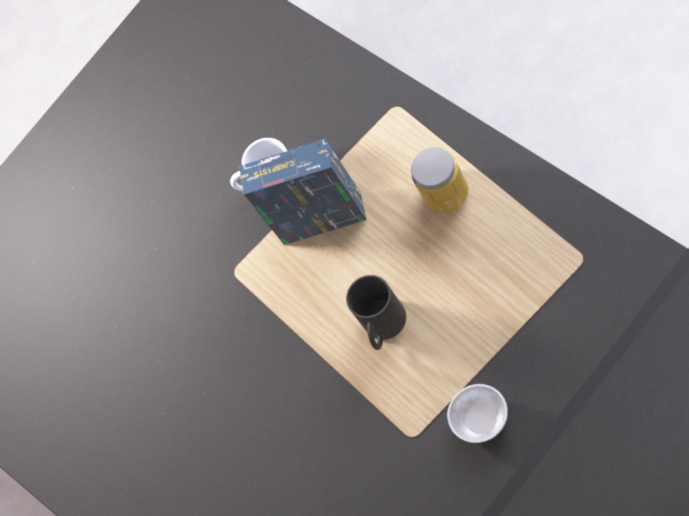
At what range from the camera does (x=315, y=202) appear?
3255mm

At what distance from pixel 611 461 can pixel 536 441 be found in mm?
265

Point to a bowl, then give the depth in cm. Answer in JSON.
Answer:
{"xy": [477, 413], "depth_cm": 314.9}

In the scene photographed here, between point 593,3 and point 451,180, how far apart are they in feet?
3.487

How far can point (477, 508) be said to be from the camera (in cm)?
308.9

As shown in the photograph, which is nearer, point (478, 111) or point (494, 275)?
point (494, 275)

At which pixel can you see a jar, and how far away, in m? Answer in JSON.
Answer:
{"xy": [439, 180], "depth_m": 3.215}

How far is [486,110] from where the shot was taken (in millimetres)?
4102

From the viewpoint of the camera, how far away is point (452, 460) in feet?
10.281

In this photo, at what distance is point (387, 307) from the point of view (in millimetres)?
3157

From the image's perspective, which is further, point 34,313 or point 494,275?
point 34,313

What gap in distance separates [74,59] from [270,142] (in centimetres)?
124.3

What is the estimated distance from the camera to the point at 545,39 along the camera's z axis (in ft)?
13.549

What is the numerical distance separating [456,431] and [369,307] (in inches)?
11.55

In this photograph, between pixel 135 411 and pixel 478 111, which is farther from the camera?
pixel 478 111

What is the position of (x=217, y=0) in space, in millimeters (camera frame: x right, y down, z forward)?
(-247, -499, 3630)

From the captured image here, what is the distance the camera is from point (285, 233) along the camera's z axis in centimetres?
333.7

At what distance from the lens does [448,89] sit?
4149 millimetres

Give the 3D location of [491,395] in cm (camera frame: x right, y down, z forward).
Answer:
(24.7, 23.0, 314.0)
